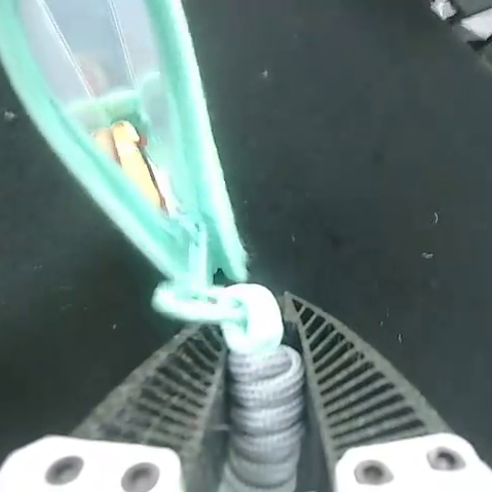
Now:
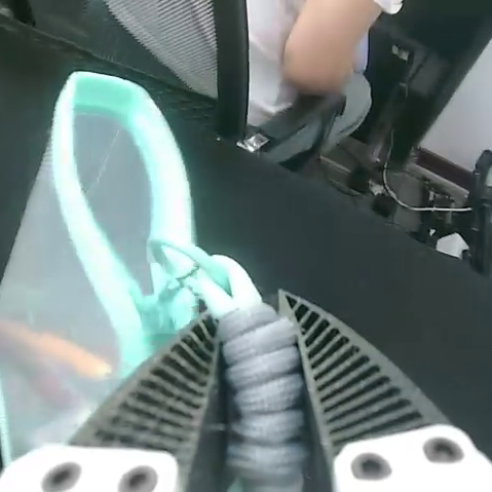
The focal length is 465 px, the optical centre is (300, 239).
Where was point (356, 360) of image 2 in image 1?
on the gripper
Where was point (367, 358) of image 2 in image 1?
on the gripper
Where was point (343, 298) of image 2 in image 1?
[478, 199]
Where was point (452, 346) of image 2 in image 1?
out of view
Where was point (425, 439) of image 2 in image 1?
on the gripper
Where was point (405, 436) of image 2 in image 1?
on the gripper
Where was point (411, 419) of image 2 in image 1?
on the gripper
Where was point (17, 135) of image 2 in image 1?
out of view
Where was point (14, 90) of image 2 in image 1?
out of view
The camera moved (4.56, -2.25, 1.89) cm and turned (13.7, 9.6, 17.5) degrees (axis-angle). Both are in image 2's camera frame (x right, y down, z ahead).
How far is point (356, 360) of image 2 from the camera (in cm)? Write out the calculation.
Match in image 1: it moves with the camera, so can't triangulate
Depth by eye ≈ 9.9 cm
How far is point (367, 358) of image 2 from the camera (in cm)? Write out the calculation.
Match in image 1: it moves with the camera, so can't triangulate
Depth by eye ≈ 10.0 cm
